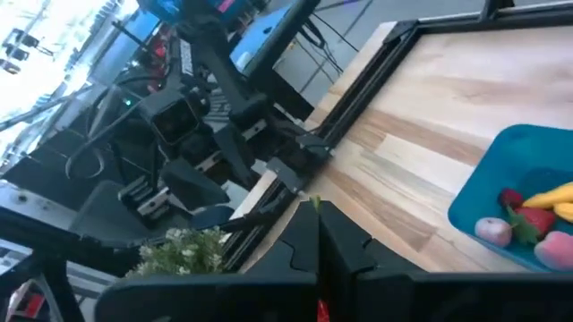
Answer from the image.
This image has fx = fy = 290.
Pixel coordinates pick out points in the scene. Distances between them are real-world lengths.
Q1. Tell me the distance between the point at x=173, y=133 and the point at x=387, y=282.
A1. 11.8 inches.

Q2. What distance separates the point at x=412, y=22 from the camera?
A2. 24.1 inches.

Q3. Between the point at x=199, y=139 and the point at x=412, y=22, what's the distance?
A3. 21.3 inches.

